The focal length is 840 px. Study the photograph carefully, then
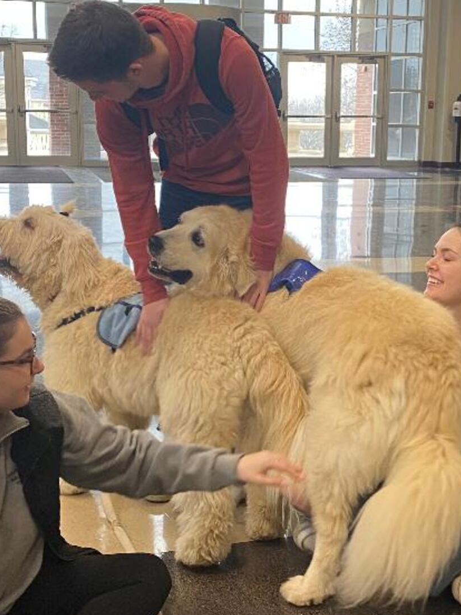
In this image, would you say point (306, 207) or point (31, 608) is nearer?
point (31, 608)

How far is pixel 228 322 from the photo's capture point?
8.54 ft

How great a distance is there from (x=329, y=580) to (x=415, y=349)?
0.71 m

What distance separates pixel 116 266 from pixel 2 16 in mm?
16992

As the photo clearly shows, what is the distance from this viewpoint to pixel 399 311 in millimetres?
2275

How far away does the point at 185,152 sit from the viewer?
2.85 metres

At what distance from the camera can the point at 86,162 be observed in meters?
19.2

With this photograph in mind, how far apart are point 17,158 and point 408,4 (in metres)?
9.83

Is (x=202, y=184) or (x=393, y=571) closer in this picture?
(x=393, y=571)

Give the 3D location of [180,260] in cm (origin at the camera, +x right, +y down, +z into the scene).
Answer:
(-16, -15, 267)

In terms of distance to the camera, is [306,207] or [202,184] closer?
[202,184]

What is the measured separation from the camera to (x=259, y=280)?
8.79 feet

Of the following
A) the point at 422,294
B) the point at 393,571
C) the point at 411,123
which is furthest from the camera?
the point at 411,123

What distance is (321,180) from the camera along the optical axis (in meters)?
15.8

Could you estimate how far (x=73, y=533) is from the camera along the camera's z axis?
2.80 m

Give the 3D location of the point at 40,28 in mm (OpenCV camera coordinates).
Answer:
(-4141, -6126, 18497)

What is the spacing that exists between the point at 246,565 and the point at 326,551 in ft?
1.29

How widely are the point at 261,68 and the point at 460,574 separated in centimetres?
166

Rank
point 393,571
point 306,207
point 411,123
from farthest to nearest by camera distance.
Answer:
point 411,123 > point 306,207 > point 393,571

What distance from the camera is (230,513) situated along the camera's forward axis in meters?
2.63

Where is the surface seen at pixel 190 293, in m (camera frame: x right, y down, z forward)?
(-0.13, -0.05, 2.73)

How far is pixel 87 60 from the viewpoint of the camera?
7.58ft

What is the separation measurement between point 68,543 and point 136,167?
1.26 m
